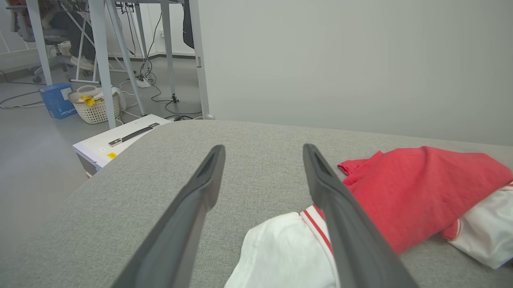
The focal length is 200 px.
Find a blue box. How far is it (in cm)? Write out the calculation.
Pixel: (54, 93)
Edge pixels: (54, 84), (63, 118)
Size in pixels = √((63 − 54)² + (118 − 84)²) = 35 px
Physical size ≈ 19.5 cm
Distance = focal length × physical size ÷ size in pixels = 200 × 19.5 ÷ 35 = 111.4 cm
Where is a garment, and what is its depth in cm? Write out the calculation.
Pixel: (415, 186)
Edge pixels: (412, 148), (451, 225)
Size in pixels = √((451 − 412)² + (225 − 148)²) = 86 px
Physical size ≈ 8.9 cm
Distance = focal length × physical size ÷ size in pixels = 200 × 8.9 ÷ 86 = 20.7 cm
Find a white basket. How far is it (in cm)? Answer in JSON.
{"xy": [93, 113], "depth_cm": 102.1}
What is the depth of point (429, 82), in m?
0.515
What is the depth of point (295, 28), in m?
0.520
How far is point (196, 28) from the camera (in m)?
0.574
